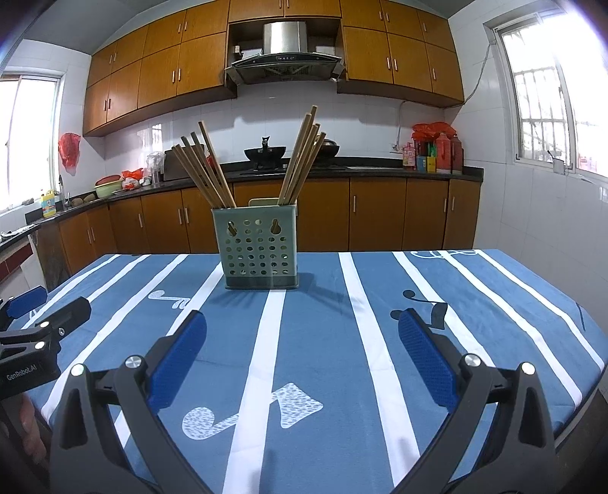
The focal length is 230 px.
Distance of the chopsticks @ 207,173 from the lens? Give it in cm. approx. 30.0 cm
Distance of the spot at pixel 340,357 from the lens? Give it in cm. approx. 24.4 cm
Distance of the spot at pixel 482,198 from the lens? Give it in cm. approx. 147.5 cm
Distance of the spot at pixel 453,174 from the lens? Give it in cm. approx. 150.5 cm
